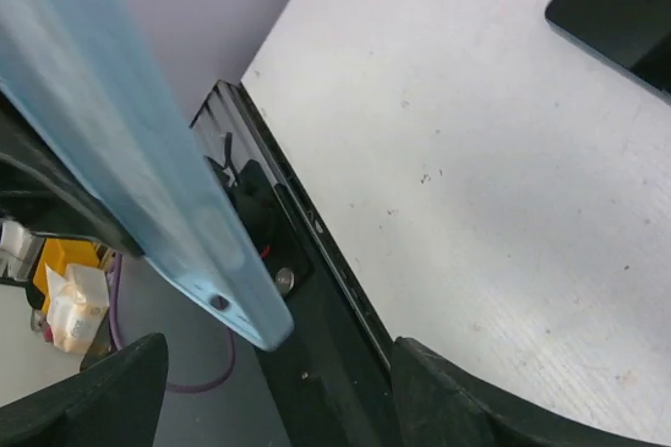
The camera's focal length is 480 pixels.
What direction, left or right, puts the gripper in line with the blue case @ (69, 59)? Left.
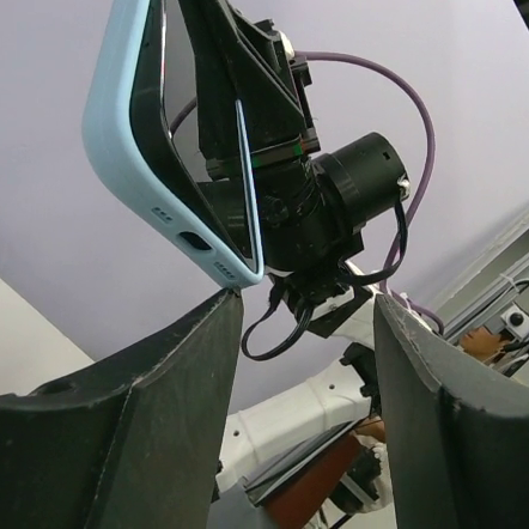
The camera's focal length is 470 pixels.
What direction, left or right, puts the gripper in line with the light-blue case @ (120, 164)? Left.
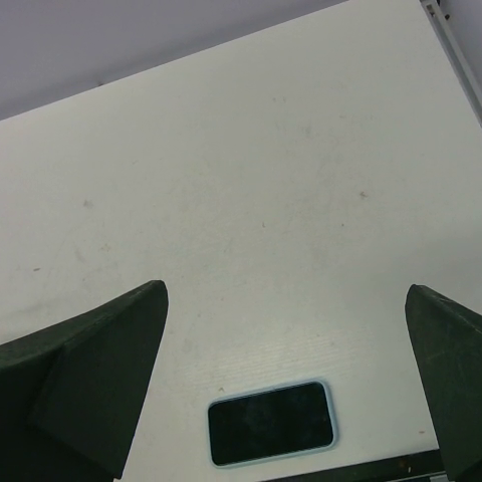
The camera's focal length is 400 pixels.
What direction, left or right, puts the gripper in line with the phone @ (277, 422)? Left.
